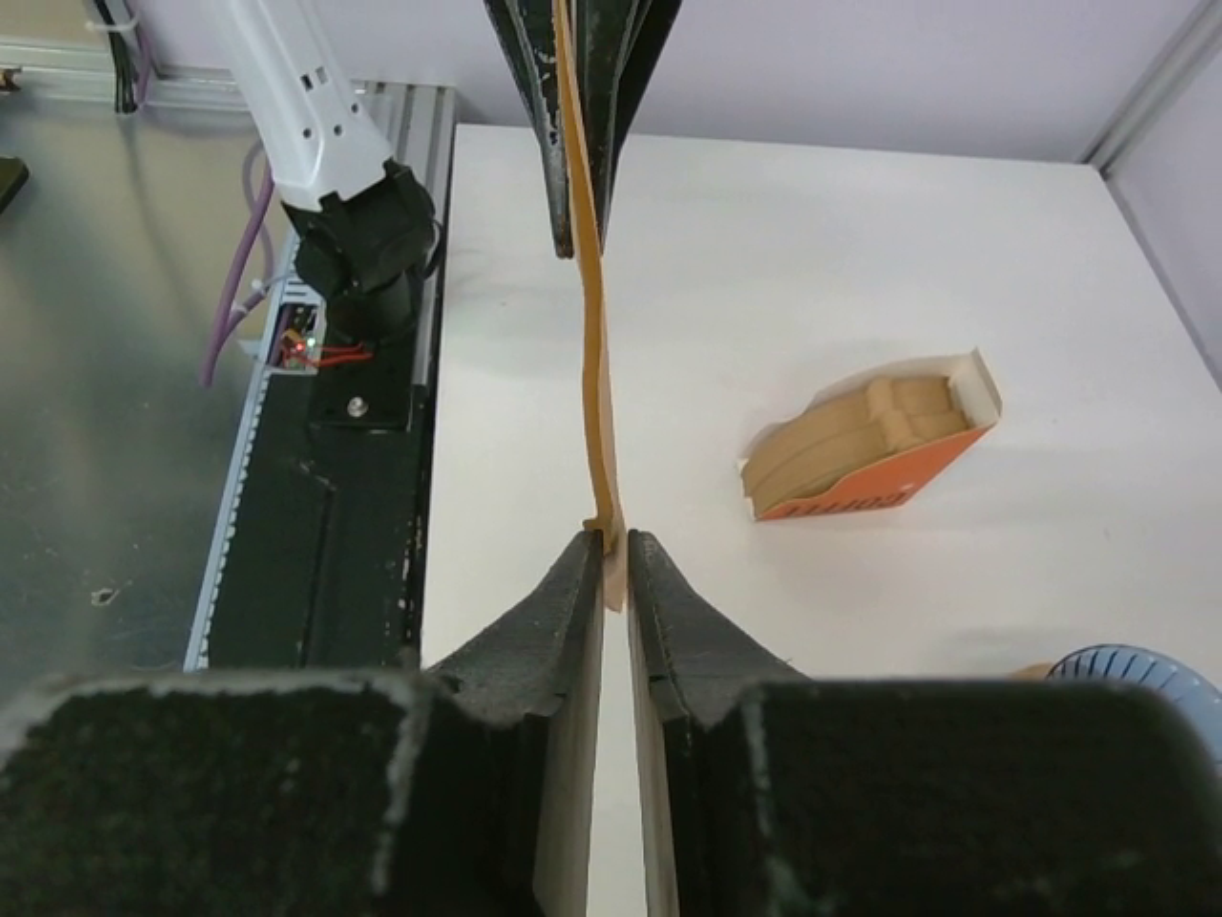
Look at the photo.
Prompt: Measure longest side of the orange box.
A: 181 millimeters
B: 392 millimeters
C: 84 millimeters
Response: A

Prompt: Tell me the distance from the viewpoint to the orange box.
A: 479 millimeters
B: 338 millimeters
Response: A

